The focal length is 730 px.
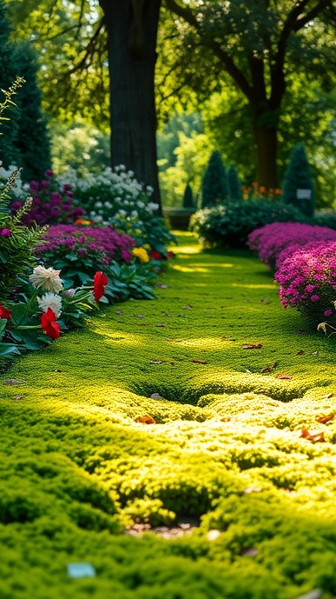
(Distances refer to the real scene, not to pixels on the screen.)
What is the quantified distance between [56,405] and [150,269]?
275 inches

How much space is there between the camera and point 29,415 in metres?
3.67

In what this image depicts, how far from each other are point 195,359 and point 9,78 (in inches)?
229

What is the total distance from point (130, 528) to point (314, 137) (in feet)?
95.1

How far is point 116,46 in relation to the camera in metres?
13.5

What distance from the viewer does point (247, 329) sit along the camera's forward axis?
6778 mm

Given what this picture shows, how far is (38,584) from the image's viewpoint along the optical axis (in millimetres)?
2129

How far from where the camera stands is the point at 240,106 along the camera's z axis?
28.3 m

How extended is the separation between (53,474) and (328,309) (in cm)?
392

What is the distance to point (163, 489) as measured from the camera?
2.92 m

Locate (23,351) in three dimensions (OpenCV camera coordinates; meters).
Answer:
(-1.05, 0.38, 5.33)

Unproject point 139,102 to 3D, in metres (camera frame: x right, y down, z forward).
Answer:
(-0.53, -3.67, 13.60)

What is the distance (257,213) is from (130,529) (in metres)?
14.0

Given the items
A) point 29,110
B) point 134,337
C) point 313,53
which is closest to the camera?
point 134,337

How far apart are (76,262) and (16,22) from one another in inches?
701

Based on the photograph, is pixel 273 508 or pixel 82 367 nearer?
pixel 273 508

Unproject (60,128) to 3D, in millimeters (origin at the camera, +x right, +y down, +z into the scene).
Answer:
(-6860, -10900, 46363)

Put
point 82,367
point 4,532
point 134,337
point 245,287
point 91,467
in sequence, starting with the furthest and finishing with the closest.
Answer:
point 245,287
point 134,337
point 82,367
point 91,467
point 4,532

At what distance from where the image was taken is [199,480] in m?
2.98

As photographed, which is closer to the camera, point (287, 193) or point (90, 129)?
point (287, 193)

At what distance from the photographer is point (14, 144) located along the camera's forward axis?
12848mm

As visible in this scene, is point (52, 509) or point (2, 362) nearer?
point (52, 509)

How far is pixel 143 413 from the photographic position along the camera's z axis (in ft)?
13.3
